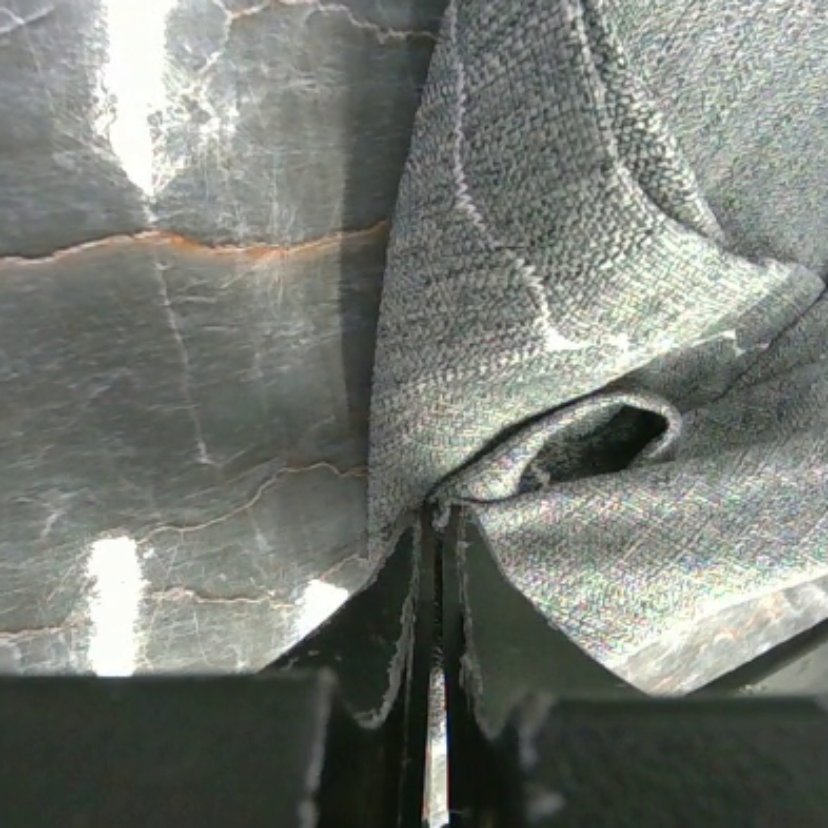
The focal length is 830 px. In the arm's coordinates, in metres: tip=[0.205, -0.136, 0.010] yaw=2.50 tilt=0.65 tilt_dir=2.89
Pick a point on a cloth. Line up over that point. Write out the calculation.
Cloth: at (755, 190)
Going straight down, the gripper lands at: (422, 511)
Error right in the image ≈ 0.076 m
Error up in the image ≈ 0.045 m
Image right, in the arm's axes = (cos(yaw), sin(yaw)) = (cos(2.50), sin(2.50)) = (-0.801, 0.598)
Image up, in the arm's axes = (-sin(yaw), cos(yaw)) = (-0.598, -0.801)
Move = error right * image right + error up * image up = 0.076 * (-0.801, 0.598) + 0.045 * (-0.598, -0.801) = (-0.088, 0.009) m
Target = tip + move = (0.205, -0.136) + (-0.088, 0.009) = (0.117, -0.127) m
Distance to move = sqrt((-0.088)^2 + 0.009^2) = 0.088 m
Lined up to begin with (within 0.02 m)? 0.088 >= 0.02, so no
